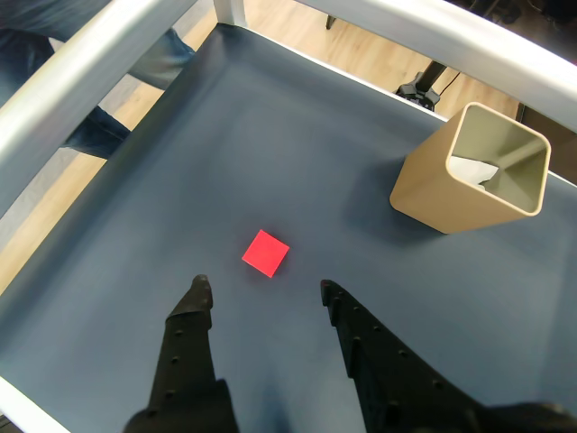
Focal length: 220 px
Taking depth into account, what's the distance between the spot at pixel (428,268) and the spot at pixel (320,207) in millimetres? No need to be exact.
132
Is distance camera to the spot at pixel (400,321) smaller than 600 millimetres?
yes
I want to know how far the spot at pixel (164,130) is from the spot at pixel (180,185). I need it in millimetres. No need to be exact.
70
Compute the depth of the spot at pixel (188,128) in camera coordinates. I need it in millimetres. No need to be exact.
258
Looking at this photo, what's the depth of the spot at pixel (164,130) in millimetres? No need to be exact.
256
